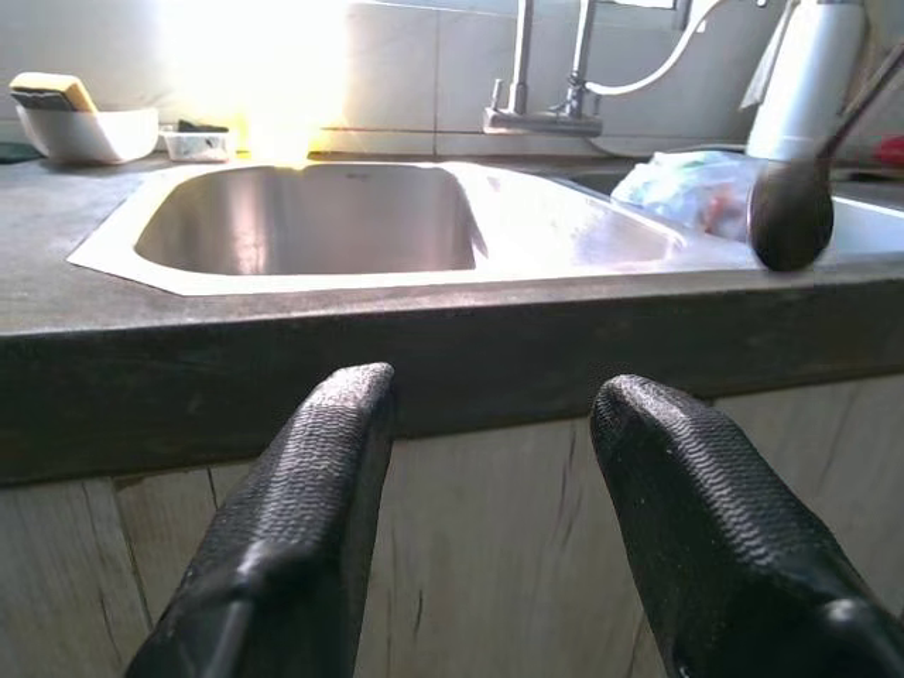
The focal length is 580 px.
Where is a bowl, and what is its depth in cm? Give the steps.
Pixel: (110, 137)
Opposite edges: (86, 163), (87, 114)
Size in pixels = √((87 - 86)² + (163 - 114)²) = 49 px
Physical size ≈ 5.4 cm
Distance from the camera = focal length × physical size / size in pixels = 580 × 5.4 / 49 = 63.9 cm
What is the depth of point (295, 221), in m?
0.760
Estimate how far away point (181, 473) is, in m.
0.318
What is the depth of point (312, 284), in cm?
32.5
